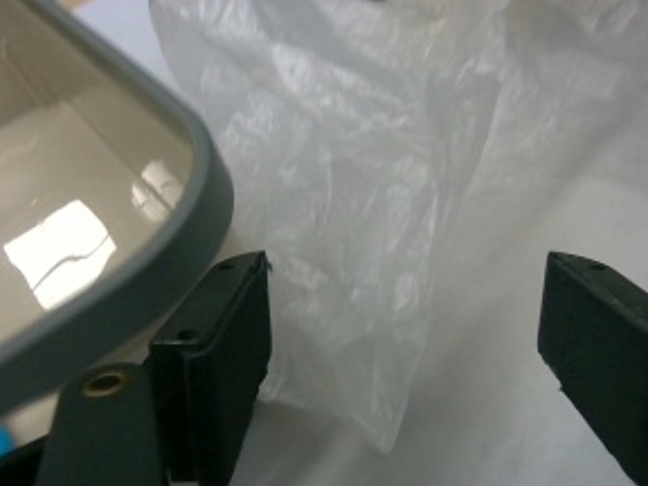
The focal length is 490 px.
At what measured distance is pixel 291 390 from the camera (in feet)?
0.557

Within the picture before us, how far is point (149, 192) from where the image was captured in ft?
0.793

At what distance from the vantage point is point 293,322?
17.6cm

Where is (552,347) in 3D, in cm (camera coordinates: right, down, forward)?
(4.6, 2.1, 9.4)

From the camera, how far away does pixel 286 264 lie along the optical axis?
0.196 metres

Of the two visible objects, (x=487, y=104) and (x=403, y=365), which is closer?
(x=403, y=365)

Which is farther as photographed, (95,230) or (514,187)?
(95,230)

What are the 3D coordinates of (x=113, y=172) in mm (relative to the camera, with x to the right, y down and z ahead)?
(-106, -36, 257)

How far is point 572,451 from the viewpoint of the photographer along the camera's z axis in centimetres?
14.0

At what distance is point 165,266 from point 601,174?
7.16 inches

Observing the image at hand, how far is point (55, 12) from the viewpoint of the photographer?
0.177m

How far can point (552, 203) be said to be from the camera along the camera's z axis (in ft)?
0.639

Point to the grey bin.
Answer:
(176,194)

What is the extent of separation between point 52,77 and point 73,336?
23.9 cm

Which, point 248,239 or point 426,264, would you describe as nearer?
point 426,264

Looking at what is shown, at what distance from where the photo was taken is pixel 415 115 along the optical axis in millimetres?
235

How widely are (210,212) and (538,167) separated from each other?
0.156 m

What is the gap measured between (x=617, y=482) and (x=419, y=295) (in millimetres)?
85
